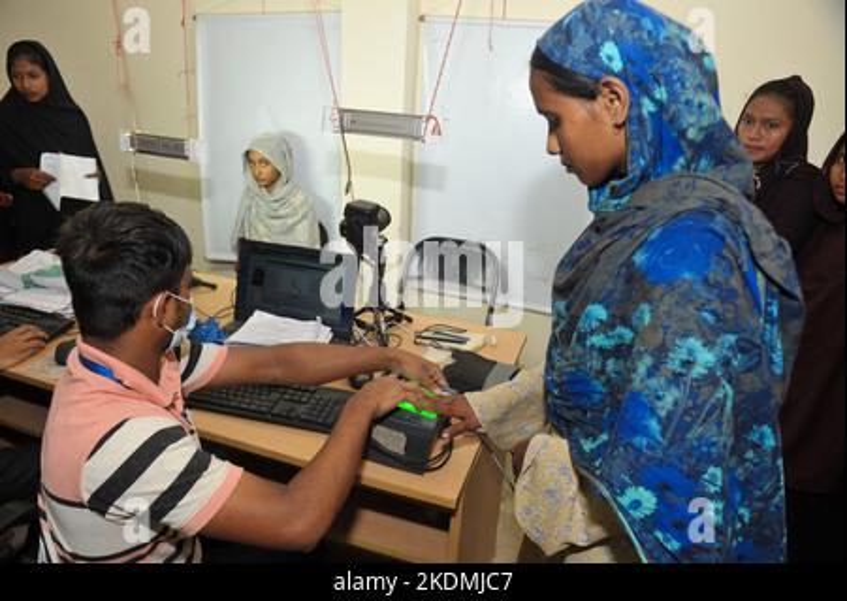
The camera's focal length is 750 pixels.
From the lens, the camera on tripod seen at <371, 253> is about 6.6 feet away.
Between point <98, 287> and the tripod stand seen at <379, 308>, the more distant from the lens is the tripod stand seen at <379, 308>.
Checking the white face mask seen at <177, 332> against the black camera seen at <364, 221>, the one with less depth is the white face mask.
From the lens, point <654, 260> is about 3.6 feet away.
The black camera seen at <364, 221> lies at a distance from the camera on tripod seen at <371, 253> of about 0.3 feet.
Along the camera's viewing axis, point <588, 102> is 3.9 feet out.
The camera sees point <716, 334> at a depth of 3.5 feet.
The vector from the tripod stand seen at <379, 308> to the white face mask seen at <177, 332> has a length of 2.4 feet.
